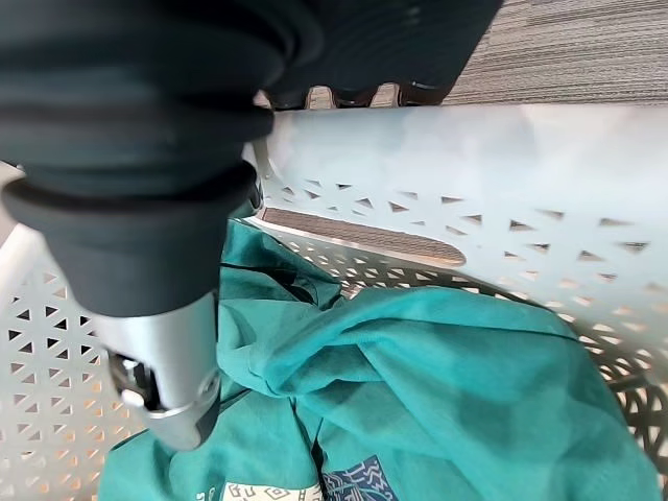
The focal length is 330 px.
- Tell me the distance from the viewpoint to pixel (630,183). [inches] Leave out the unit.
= 2.8
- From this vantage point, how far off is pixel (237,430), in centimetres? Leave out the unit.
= 16.6
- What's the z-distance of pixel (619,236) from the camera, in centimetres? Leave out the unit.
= 8.0
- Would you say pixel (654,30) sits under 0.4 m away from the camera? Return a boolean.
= false
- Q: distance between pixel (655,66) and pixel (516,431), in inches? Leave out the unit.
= 32.5
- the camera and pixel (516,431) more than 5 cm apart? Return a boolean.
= true
